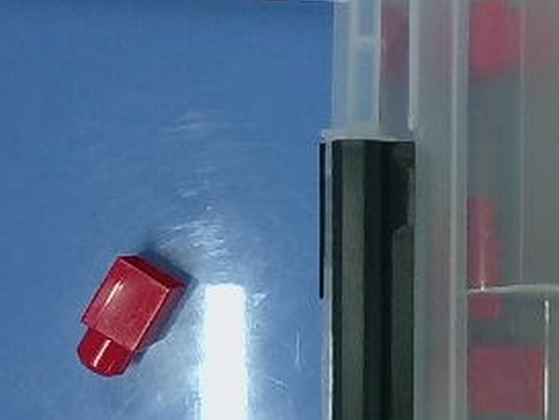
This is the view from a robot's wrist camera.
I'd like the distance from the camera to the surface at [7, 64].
around 512 millimeters
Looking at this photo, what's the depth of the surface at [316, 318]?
around 485 millimeters
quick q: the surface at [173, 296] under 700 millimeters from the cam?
yep
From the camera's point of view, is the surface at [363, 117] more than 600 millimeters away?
nope
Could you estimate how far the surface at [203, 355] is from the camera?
around 493 millimeters
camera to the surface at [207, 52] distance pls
around 496 millimeters
